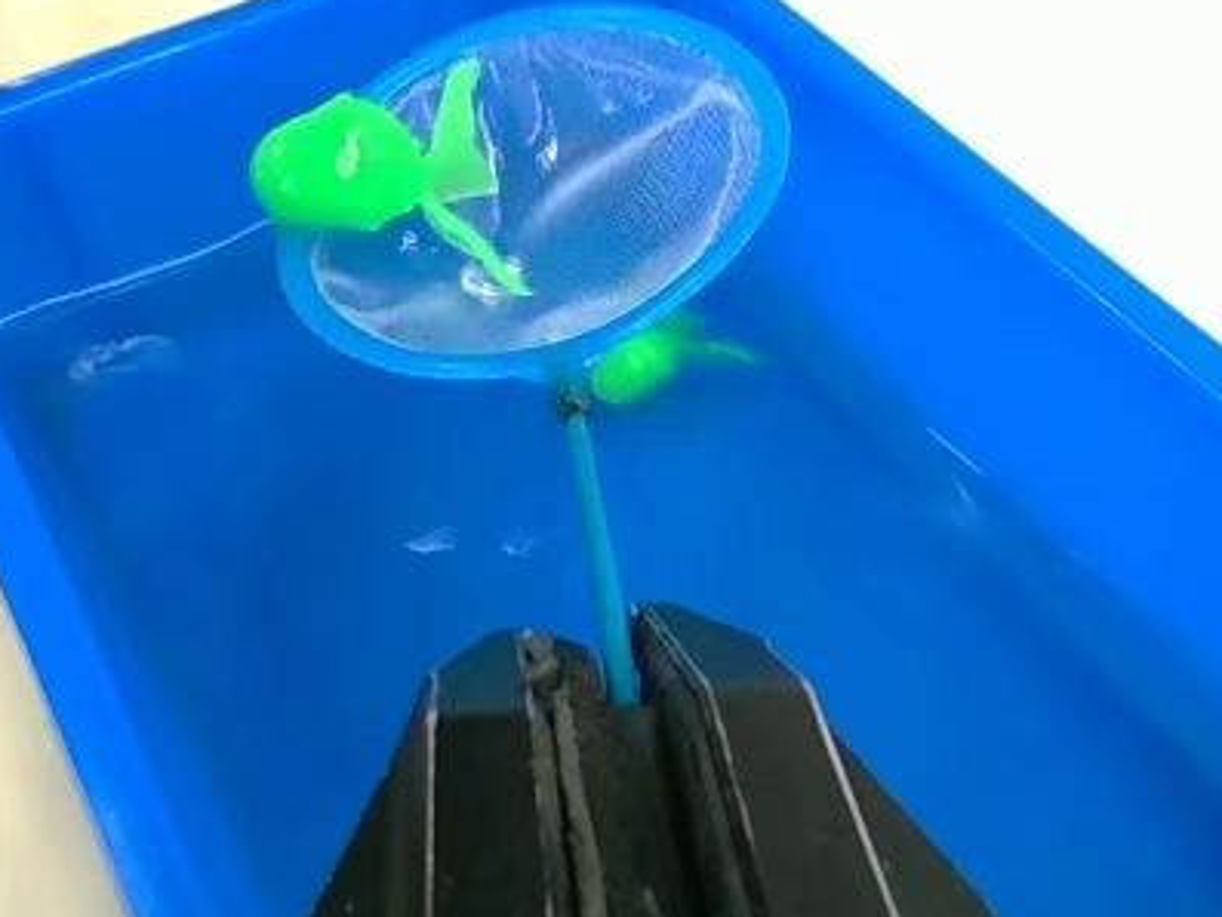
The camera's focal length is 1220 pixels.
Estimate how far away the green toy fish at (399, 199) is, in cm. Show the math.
Physical size ≈ 3.3 cm
Opposite edges: (289, 225), (493, 178)
Apparent size = √((493 − 289)² + (225 − 178)²) = 209 px
Distance from the camera = focal length × physical size / apparent size = 1220 × 3.3 / 209 = 19.3 cm
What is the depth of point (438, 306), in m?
0.174
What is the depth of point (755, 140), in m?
0.169
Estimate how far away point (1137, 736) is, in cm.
22.1
